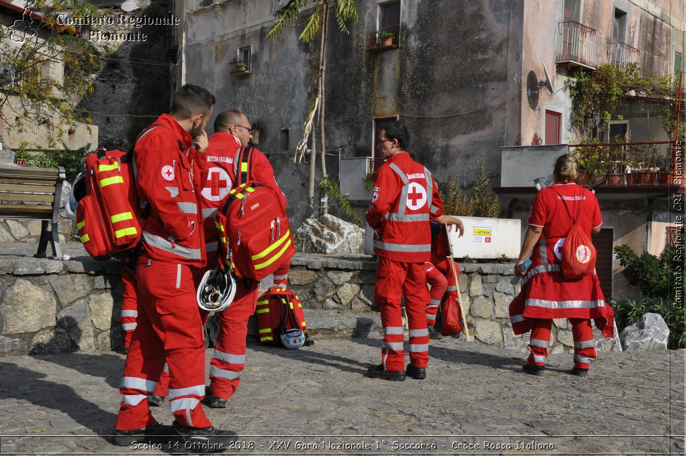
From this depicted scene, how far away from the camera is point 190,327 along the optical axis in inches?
130

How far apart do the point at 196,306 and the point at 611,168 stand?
15.0 meters

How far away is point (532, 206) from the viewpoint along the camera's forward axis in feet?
19.4

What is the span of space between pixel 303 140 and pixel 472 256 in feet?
31.6

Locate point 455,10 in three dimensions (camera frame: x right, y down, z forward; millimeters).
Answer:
(3194, -6169, 18391)

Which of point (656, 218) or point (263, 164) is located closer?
point (263, 164)

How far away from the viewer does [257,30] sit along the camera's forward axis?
24062 millimetres

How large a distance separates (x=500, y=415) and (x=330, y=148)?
59.6ft

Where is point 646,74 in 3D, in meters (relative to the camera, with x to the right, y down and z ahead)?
(9.22, -4.66, 19.67)

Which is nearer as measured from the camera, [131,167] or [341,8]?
[131,167]

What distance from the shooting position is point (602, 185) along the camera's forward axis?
16094 mm

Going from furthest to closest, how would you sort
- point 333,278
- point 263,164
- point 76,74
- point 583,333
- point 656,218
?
point 76,74
point 656,218
point 333,278
point 583,333
point 263,164

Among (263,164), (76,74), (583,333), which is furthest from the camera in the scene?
(76,74)

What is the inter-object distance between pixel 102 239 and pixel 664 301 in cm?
1403

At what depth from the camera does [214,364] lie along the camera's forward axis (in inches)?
165

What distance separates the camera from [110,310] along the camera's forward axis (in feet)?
19.4

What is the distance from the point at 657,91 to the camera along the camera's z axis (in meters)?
18.2

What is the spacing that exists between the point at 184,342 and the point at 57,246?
332 cm

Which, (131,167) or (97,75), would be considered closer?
(131,167)

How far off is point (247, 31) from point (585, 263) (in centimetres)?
2118

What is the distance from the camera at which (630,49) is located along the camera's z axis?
19875mm

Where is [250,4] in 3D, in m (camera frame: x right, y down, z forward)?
(-3.49, -8.41, 24.36)

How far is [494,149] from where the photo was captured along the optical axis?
58.1ft
